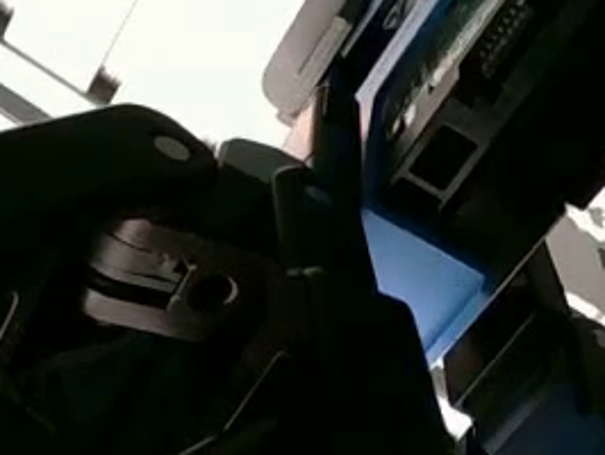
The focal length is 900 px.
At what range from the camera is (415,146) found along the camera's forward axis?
113 millimetres

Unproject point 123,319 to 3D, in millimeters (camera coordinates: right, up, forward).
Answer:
(-21, -11, 107)

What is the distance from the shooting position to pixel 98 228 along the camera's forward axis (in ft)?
0.336

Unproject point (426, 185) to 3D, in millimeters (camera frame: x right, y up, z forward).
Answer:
(16, 5, 115)

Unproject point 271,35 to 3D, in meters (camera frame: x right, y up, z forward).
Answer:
(-0.009, 0.059, 0.280)

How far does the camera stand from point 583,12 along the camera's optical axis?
103 mm

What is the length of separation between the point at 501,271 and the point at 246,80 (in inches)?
7.08

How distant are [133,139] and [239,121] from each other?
0.184 metres

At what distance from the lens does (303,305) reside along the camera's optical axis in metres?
0.094

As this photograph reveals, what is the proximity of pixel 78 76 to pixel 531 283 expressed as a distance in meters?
0.206

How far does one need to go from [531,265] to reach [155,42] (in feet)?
0.605

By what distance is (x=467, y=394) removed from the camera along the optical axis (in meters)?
0.134

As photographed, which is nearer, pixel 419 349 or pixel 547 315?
pixel 419 349

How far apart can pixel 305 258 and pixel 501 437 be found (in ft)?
0.135

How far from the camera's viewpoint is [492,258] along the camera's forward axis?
122mm

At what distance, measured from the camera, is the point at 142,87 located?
296 millimetres

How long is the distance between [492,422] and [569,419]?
2.1 cm

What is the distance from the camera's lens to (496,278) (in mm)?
123

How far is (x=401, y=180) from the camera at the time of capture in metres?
0.116
